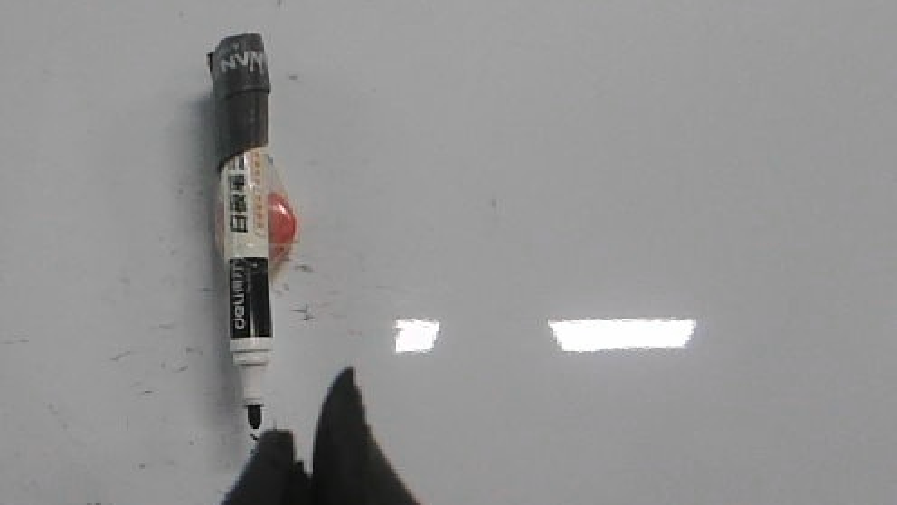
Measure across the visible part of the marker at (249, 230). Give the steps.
Physical span ≈ 1.9 cm
Opposite edges: (217, 232), (270, 229)
Span in the image = √((270 − 217)² + (232 − 229)²) = 53 px
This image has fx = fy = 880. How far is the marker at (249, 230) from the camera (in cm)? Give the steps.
Depth = focal length × physical span ÷ span in the image = 880 × 1.9 ÷ 53 = 31.5 cm
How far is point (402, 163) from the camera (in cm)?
33.8
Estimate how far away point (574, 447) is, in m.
0.322
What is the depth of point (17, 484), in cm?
32.4
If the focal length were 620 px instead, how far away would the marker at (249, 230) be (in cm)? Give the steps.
Depth = focal length × physical span ÷ span in the image = 620 × 1.9 ÷ 53 = 22.2 cm
